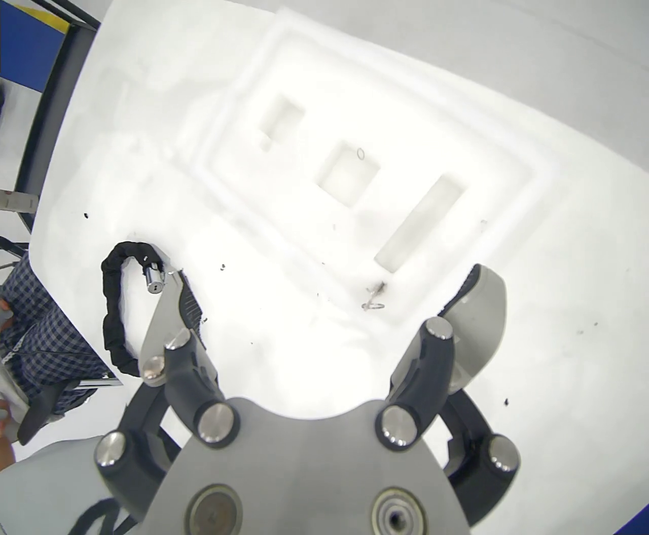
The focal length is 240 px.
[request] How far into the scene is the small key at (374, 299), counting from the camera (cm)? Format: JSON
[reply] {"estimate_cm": 23.2}
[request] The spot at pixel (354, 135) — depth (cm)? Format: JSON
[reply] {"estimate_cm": 23.8}
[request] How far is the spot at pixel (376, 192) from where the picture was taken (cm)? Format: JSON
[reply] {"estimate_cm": 23.3}
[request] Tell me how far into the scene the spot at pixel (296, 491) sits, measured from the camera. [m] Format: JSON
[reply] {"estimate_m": 0.047}
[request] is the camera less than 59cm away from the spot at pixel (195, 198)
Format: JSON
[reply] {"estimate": true}
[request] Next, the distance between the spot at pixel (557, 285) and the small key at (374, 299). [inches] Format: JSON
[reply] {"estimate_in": 6.8}
